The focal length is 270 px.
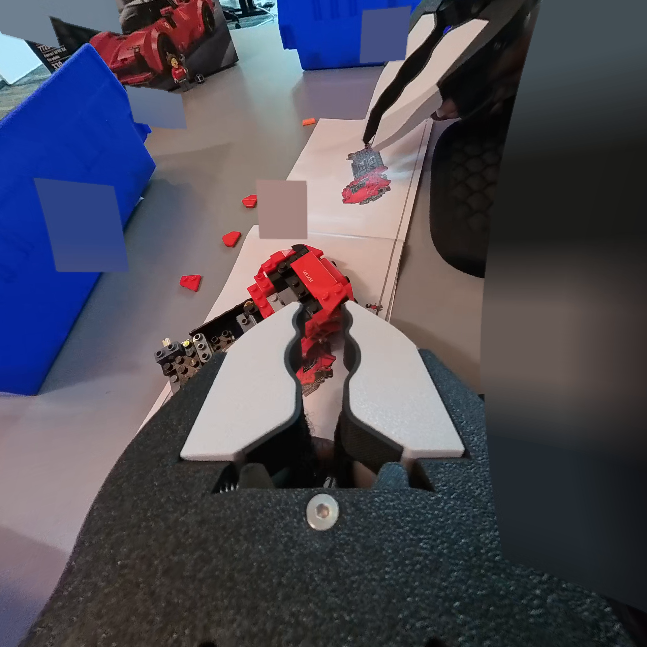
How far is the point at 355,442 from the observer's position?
0.073m

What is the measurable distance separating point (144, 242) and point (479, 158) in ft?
0.997

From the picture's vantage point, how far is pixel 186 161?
1.072 ft

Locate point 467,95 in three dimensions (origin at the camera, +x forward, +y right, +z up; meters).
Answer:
(0.197, 0.104, 0.165)

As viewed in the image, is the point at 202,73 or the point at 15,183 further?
the point at 202,73

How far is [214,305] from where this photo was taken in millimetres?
207

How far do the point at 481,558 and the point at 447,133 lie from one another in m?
0.298

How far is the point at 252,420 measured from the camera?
71 millimetres

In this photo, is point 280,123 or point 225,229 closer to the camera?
point 225,229

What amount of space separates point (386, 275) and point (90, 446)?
220mm

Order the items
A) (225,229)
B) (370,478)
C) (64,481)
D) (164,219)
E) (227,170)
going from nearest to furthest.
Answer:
(370,478), (64,481), (225,229), (164,219), (227,170)

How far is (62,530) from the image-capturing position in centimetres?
14.6

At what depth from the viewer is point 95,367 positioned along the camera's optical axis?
19.6cm

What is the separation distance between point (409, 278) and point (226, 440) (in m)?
0.163

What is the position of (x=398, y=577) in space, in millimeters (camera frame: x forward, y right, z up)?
(42, 12, -39)

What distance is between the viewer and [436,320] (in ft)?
0.568

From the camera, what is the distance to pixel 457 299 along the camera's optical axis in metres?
0.178

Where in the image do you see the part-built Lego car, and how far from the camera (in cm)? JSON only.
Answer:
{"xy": [297, 280], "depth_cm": 16.8}
